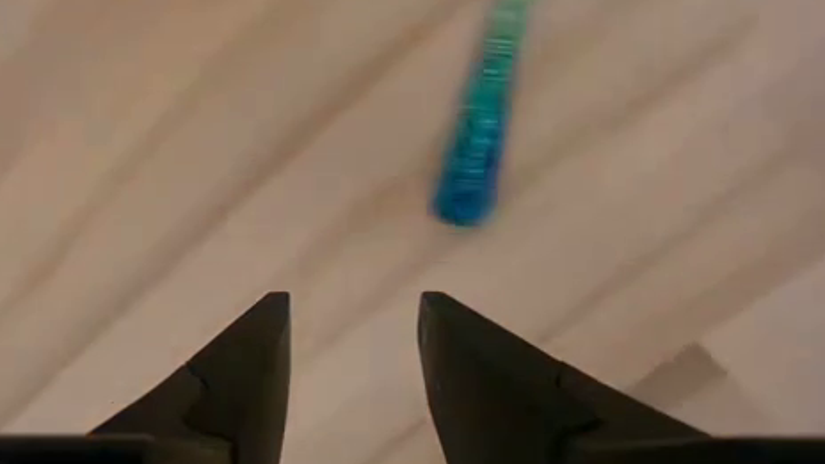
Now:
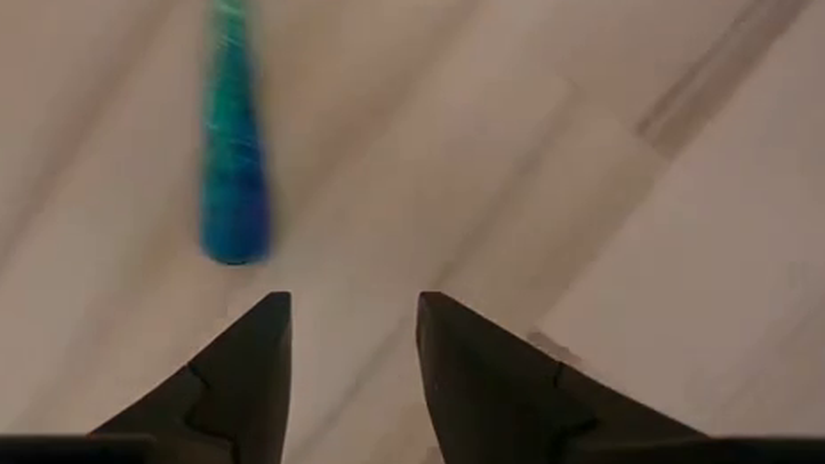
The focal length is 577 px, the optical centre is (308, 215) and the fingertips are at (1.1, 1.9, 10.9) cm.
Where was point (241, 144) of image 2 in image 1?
[487, 126]
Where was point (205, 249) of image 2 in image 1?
[432, 208]
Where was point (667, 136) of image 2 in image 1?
out of view
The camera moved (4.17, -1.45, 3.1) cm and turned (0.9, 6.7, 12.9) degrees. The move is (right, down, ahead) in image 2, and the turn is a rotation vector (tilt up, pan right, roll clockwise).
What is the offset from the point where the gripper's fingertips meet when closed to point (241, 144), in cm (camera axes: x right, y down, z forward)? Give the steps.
Match in image 1: (487, 126)
Lens distortion: small
Corrected for the turn = (487, 126) rotated by (-0.9, -6.7, -12.9) degrees = (393, 108)
Parallax in x = 393 - 241 = 152 px
Pixels from centre = 393 - 308 = 85 px
Depth = (focal length · move right - pixels from centre · move ahead) / parallax = (577 · 4.17 - 85 · 3.1) / 152 = (2406.09 - 263.5) / 152 = 2142.59 / 152 = 14.1 cm
Right of the camera = (x - centre x) · depth / focal length = (241 - 308) · 14.1 / 577 = -1.6 cm
Down from the camera = (y - centre y) · depth / focal length = (144 - 215) · 14.1 / 577 = -1.7 cm
Offset = (right, down, depth) - fingertips = (-1.6, -1.7, 14.1) - (1.1, 1.9, 10.9) = (-2.7, -3.6, 3.2) cm
Between the fingers? no
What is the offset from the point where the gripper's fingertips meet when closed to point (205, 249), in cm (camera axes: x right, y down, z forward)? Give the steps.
Match in image 1: (432, 208)
Lens distortion: small
Corrected for the turn = (432, 208) rotated by (-0.9, -6.7, -12.9) degrees = (360, 198)
Parallax in x = 360 - 205 = 155 px
Pixels from centre = 360 - 308 = 52 px
Depth = (focal length · move right - pixels from centre · move ahead) / parallax = (577 · 4.17 - 52 · 3.1) / 155 = (2406.09 - 161.2) / 155 = 2244.89 / 155 = 14.5 cm
Right of the camera = (x - centre x) · depth / focal length = (205 - 308) · 14.5 / 577 = -2.6 cm
Down from the camera = (y - centre y) · depth / focal length = (249 - 215) · 14.5 / 577 = 0.9 cm
Offset = (right, down, depth) - fingertips = (-2.6, 0.9, 14.5) - (1.1, 1.9, 10.9) = (-3.7, -1.0, 3.6) cm
Between the fingers? no
